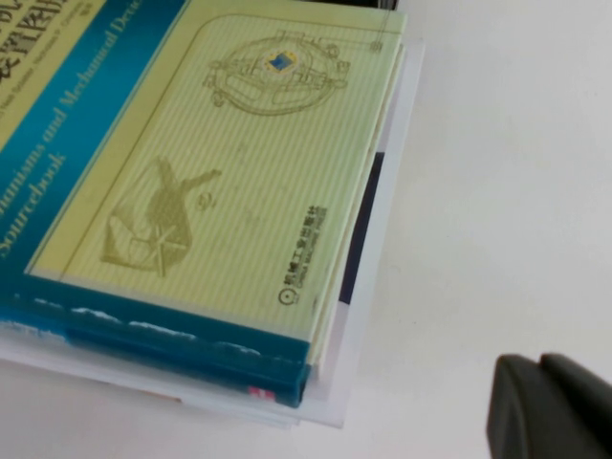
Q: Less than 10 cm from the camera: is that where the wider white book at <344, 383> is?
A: no
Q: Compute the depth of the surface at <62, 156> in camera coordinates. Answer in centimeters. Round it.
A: In this image, the depth of the surface at <62, 156> is roughly 25 cm.
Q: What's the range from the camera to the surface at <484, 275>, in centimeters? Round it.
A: Looking through the camera, the surface at <484, 275> is about 30 cm away.
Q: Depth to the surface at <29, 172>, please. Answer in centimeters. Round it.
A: The z-distance from the camera to the surface at <29, 172> is 25 cm.
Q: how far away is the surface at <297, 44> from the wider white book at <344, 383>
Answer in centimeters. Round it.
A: The distance separating the wider white book at <344, 383> and the surface at <297, 44> is roughly 16 cm.
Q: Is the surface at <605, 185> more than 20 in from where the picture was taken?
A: no
